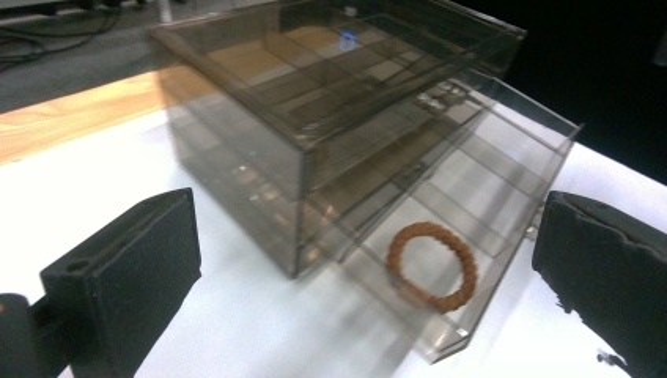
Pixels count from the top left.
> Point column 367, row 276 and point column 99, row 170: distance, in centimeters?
20.7 centimeters or so.
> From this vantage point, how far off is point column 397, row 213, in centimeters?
25.4 centimeters from the camera.
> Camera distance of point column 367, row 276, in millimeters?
The depth is 164 millimeters.
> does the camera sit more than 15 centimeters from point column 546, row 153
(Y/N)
Y
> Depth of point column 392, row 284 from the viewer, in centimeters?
Point column 392, row 284 sits about 15.5 centimeters away.
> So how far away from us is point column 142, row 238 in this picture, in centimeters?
Estimated at 6.7 centimeters.
